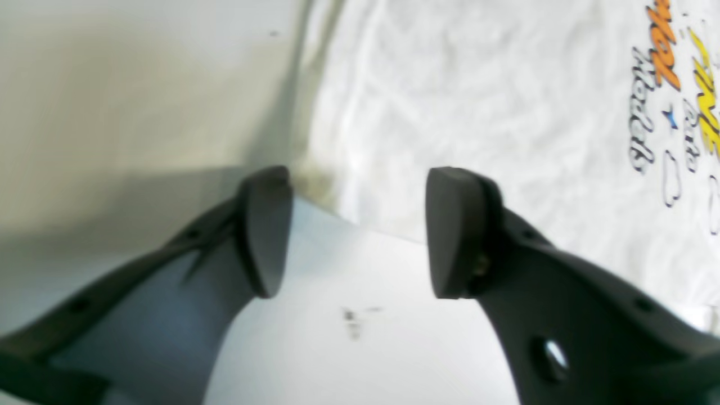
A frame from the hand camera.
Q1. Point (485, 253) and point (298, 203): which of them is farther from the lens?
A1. point (298, 203)

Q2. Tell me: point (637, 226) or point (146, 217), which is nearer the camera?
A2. point (146, 217)

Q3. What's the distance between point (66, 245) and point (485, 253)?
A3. approx. 117 millimeters

